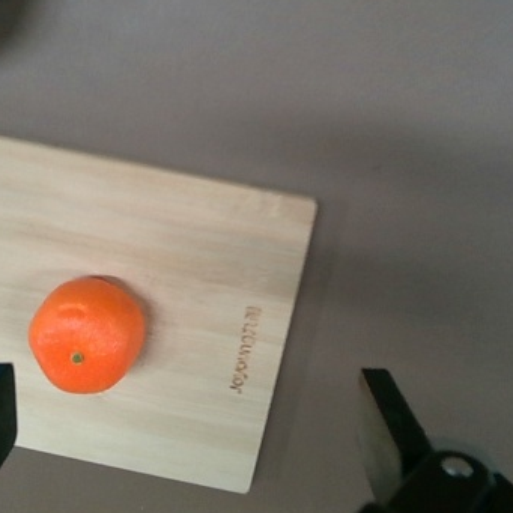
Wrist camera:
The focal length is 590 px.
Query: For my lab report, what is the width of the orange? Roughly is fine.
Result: 7 cm
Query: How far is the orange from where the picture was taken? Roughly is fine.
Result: 37 cm
